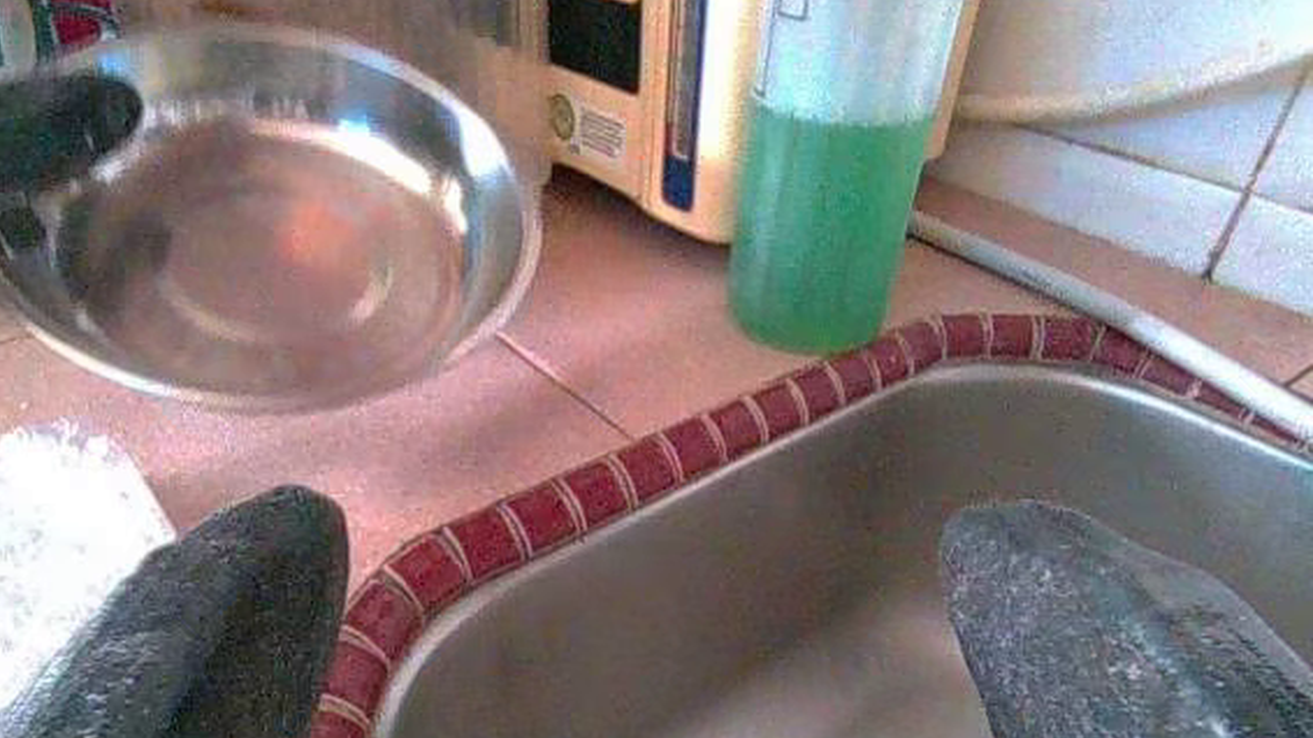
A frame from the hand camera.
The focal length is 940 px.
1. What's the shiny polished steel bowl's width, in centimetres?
13.5 cm.
